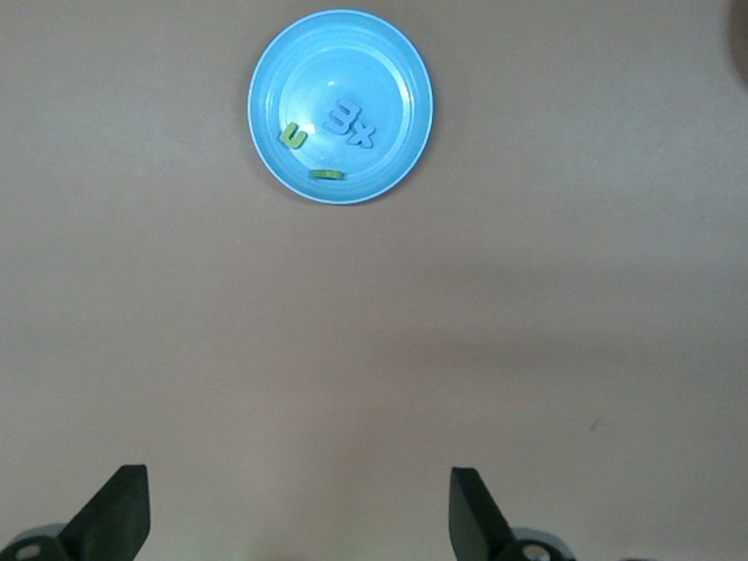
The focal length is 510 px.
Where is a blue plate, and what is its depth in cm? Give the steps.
Location: (340, 96)
Edges: (340, 9), (340, 203)
Size in pixels = 203 − 9 = 194 px
Physical size ≈ 19.9 cm
Distance = focal length × physical size ÷ size in pixels = 510 × 19.9 ÷ 194 = 52.3 cm
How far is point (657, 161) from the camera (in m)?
0.572
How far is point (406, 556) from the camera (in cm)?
69.1
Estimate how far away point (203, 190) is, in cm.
59.5
